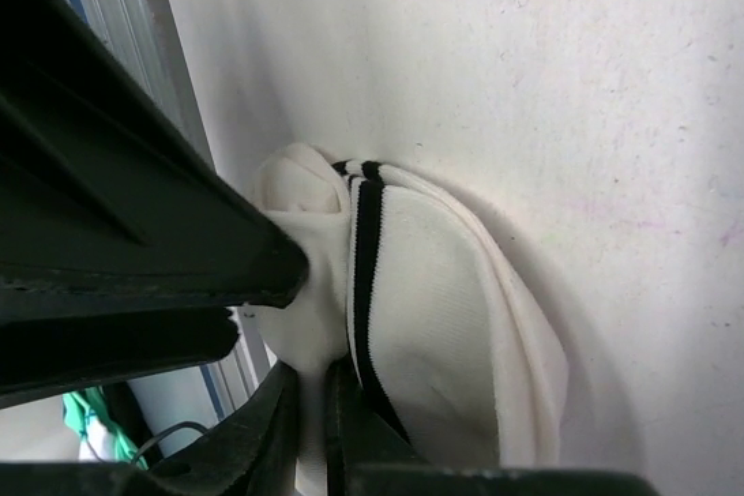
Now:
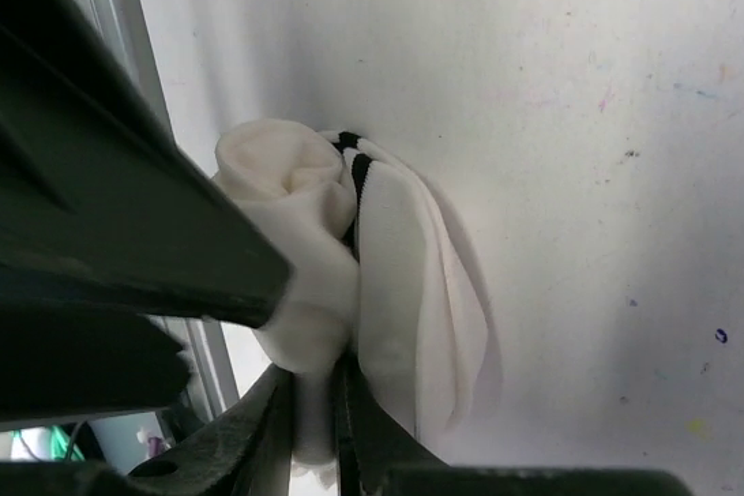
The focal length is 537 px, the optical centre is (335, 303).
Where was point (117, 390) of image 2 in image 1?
moved
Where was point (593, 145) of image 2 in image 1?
[710, 281]
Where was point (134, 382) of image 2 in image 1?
moved
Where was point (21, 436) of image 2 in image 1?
[87, 440]
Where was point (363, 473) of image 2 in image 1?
on the gripper
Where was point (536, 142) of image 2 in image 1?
[633, 265]
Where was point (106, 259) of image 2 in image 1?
moved
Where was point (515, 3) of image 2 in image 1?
[611, 107]
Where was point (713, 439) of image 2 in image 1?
out of view
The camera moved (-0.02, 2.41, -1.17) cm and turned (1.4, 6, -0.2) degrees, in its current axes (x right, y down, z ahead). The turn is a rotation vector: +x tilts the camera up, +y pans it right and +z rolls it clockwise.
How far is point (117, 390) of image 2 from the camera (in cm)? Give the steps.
In image 1: it moved, so can't triangulate
Depth by eye ≈ 10.0 cm
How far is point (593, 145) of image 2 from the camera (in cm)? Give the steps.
In image 1: (710, 281)
Lens distortion: small
Corrected for the turn = (710, 281) rotated by (-1.4, -6, 0.2) degrees = (632, 296)
Disparity in y = 296 − 145 = 151 px
Pixels from centre = 296 − 303 = -7 px
Depth = (focal length × move down − pixels from centre × move ahead) / disparity = (537 × 2.41 − (-7) × (-1.17)) / 151 = (1294.17 − 8.19) / 151 = 1285.98 / 151 = 8.5 cm
